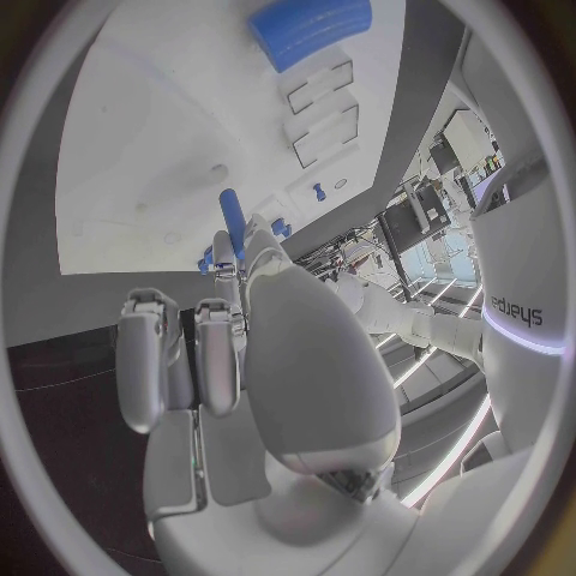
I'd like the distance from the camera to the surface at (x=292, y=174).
18.0 cm

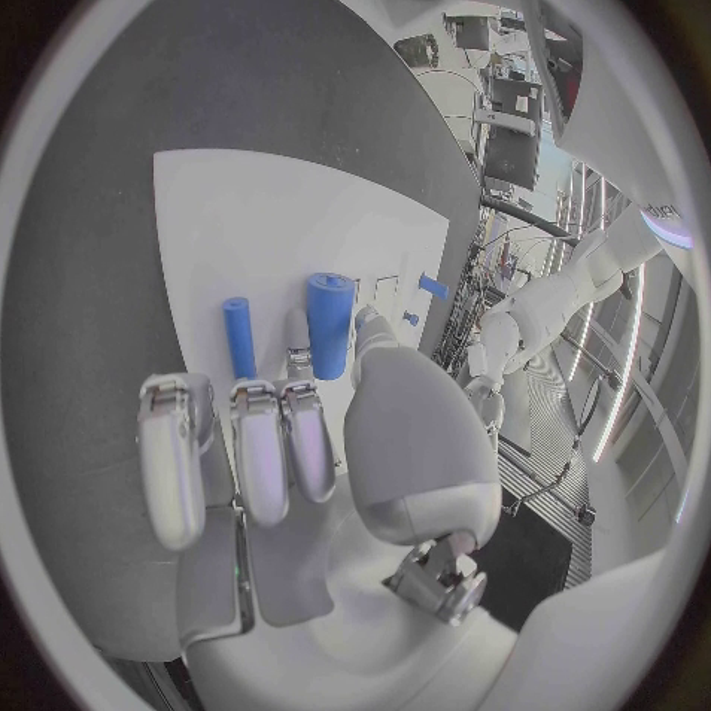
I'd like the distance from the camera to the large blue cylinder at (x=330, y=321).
12.9 cm

